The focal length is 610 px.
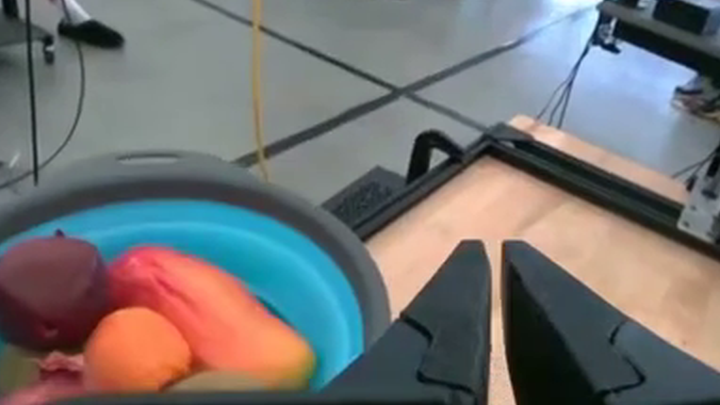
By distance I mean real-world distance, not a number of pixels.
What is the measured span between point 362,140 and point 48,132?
1203 millimetres

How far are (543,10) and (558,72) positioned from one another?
1448 mm

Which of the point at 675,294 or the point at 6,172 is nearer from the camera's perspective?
the point at 675,294

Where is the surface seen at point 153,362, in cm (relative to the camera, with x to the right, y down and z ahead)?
(-8.3, 6.5, 26.6)

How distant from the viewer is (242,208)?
35.4cm

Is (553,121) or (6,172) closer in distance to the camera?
(6,172)

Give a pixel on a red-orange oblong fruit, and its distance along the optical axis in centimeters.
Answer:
[213, 304], 30.3 centimeters

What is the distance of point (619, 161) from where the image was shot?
909 millimetres

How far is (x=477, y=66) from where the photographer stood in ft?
11.939

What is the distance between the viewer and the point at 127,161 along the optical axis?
13.95 inches

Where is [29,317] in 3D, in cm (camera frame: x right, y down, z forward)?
(-12.7, 4.4, 25.8)

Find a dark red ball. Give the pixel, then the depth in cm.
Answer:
[46,287], 26.1 cm

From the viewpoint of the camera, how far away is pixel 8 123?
94.30 inches

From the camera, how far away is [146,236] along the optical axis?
1.140 ft

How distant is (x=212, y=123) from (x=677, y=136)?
246.5cm

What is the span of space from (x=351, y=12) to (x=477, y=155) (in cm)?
351.8

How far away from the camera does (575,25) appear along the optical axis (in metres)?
4.727

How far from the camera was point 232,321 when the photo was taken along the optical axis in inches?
11.78
